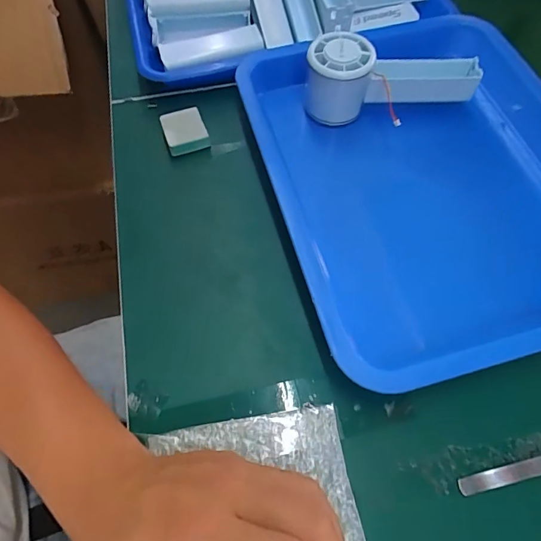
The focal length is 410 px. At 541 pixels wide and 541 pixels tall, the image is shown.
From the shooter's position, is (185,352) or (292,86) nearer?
(185,352)

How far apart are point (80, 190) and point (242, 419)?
617 mm

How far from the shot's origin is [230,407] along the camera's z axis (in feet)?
0.897

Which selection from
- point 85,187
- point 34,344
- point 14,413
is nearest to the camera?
point 14,413

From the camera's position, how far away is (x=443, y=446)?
26.3cm

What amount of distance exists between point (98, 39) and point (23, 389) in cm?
46.2

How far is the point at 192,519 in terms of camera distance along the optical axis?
176 millimetres

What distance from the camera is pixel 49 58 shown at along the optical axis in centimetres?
40.9

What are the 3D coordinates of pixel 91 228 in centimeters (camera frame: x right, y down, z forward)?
(-37.3, -8.8, 84.8)

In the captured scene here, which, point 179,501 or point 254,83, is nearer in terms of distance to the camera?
point 179,501

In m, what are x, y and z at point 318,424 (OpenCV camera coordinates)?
(0.032, 0.101, 0.268)

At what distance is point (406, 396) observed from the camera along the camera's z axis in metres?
0.278

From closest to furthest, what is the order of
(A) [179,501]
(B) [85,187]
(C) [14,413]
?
(A) [179,501] → (C) [14,413] → (B) [85,187]

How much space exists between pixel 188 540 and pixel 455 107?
403 mm

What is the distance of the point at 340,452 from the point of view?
0.846 feet

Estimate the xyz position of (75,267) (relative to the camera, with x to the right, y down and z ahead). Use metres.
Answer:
(-0.456, -0.008, 0.950)

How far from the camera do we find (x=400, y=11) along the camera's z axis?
1.413ft

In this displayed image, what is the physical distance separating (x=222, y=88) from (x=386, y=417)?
0.336 metres

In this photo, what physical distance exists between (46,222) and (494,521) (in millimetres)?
828

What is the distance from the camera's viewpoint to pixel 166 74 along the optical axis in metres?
0.384

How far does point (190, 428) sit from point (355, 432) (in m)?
0.108

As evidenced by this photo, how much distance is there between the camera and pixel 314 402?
27.5cm
